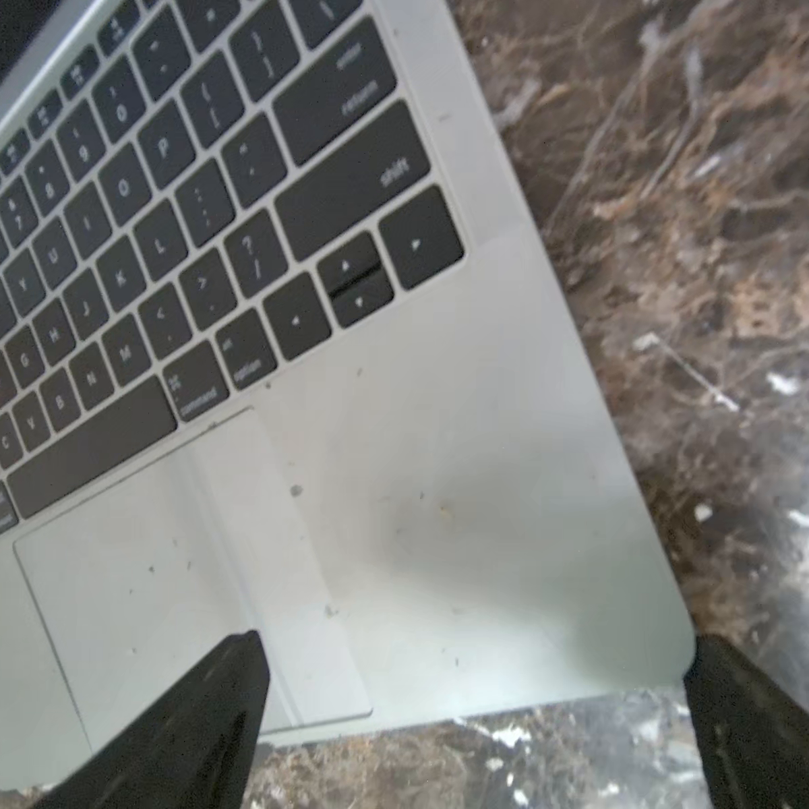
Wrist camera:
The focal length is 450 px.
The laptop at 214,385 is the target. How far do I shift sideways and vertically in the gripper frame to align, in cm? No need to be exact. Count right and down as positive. [-7, -4]
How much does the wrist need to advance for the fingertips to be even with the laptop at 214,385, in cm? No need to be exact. 5
